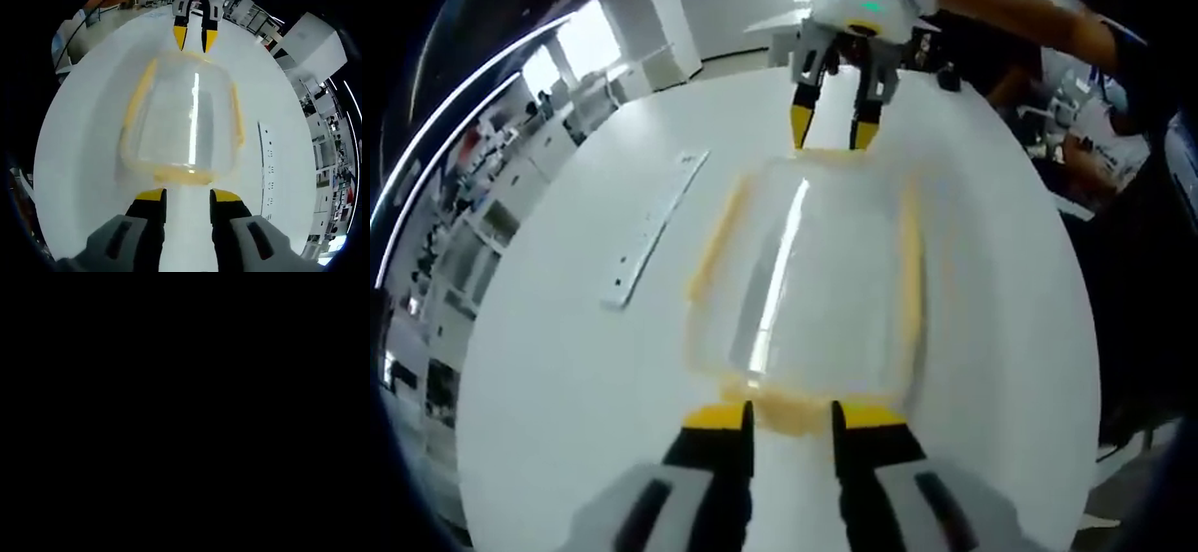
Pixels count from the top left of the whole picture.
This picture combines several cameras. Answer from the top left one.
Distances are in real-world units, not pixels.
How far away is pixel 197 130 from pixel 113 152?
0.16 metres

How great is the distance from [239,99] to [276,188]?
0.27m

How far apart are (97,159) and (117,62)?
0.25 metres

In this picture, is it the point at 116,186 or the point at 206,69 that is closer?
the point at 116,186

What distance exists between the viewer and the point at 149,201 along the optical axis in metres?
0.08

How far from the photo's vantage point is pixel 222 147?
0.23 metres

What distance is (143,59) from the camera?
0.25 metres

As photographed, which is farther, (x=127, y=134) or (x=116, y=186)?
(x=127, y=134)

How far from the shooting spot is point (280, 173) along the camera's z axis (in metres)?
0.26

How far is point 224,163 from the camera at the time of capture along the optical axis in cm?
21.8

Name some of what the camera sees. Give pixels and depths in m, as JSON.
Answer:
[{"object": "box", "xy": [183, 122], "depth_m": 0.223}]

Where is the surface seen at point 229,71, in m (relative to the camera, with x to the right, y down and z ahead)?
(0.140, -0.220, 0.333)

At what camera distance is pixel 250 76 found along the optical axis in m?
0.37

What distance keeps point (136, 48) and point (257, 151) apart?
1.468ft

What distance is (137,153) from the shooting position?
7.14 inches

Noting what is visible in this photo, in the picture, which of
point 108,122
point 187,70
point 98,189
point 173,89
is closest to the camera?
point 98,189

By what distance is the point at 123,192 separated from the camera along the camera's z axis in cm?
15.5

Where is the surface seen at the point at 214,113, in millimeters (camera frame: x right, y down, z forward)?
(59, -55, 251)
